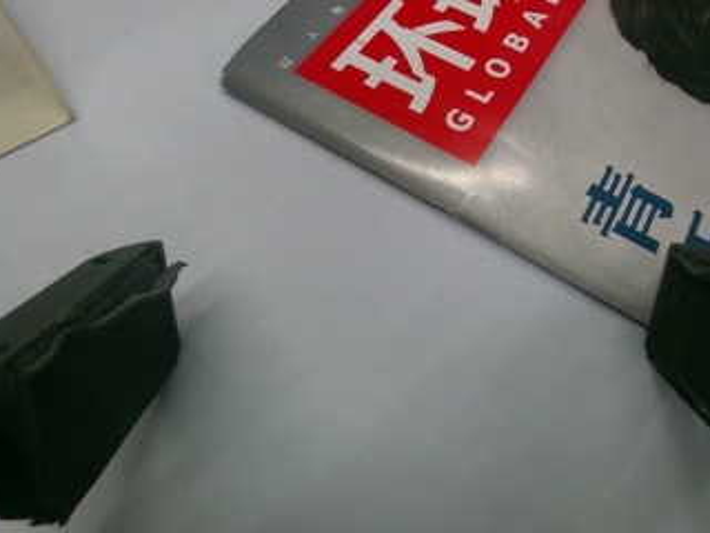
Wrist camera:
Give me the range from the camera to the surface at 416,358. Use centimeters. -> 9.4
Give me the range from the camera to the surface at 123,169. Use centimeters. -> 11.4
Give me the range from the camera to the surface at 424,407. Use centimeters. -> 9.0
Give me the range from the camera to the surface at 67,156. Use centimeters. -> 11.6
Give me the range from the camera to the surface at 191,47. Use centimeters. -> 12.8
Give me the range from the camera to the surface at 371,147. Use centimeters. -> 11.1
